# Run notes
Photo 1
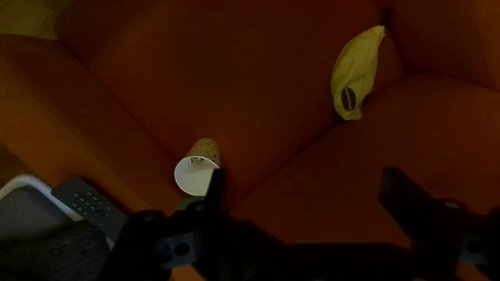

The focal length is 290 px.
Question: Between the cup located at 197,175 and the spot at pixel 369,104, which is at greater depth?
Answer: The spot at pixel 369,104.

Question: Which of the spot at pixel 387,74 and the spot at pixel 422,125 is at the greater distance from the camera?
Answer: The spot at pixel 387,74.

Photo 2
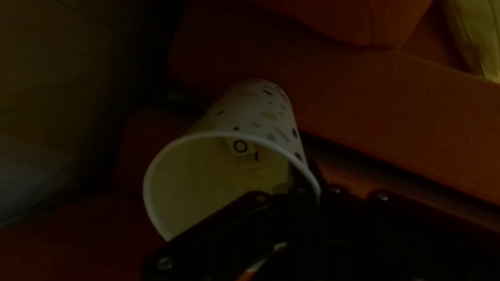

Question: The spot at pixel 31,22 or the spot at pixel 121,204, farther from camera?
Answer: The spot at pixel 121,204.

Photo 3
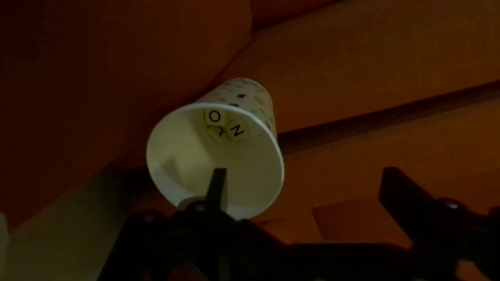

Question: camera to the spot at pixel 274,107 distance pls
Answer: 0.271 metres.

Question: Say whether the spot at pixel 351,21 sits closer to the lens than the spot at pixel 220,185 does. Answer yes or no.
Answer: No.

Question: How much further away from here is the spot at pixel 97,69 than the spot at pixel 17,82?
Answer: 0.029 metres.

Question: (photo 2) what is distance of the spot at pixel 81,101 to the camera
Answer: 0.247 metres.

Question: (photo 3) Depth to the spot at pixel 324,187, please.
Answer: 0.309 metres.

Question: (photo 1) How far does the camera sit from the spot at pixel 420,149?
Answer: 0.482 metres.

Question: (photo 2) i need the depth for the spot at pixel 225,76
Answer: 0.243 metres.

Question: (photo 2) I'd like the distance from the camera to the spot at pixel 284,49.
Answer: 0.228 metres.

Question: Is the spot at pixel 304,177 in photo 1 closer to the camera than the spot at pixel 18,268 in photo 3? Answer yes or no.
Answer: No.

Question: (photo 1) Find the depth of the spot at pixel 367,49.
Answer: 0.571 metres.

